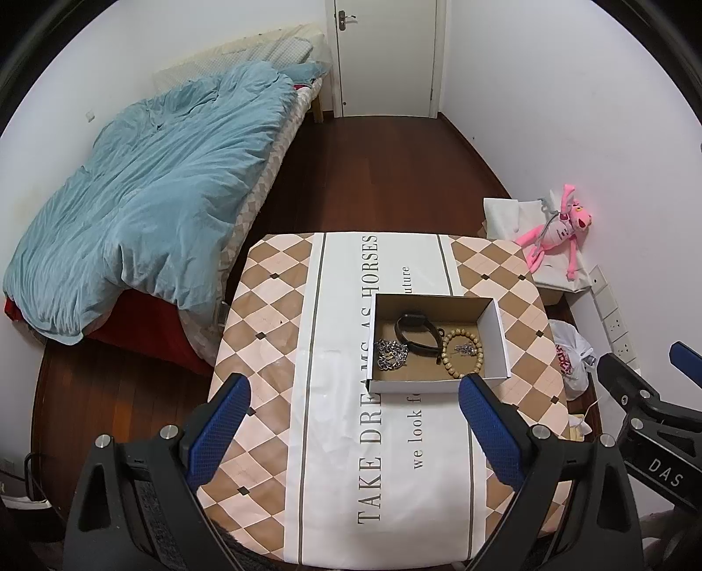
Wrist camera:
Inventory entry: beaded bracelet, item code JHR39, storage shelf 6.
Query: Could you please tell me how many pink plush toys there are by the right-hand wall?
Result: There is one pink plush toy.
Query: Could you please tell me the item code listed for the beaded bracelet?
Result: Item code JHR39
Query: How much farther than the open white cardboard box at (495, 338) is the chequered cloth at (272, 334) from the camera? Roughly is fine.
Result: around 7 centimeters
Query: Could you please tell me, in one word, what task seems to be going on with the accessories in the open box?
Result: Organizing
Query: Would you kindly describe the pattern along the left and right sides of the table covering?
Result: It has a pattern of brown and pale beige diamonds.
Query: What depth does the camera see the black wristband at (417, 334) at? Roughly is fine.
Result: around 40 centimeters
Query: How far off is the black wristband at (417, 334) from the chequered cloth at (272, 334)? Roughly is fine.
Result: around 22 centimeters
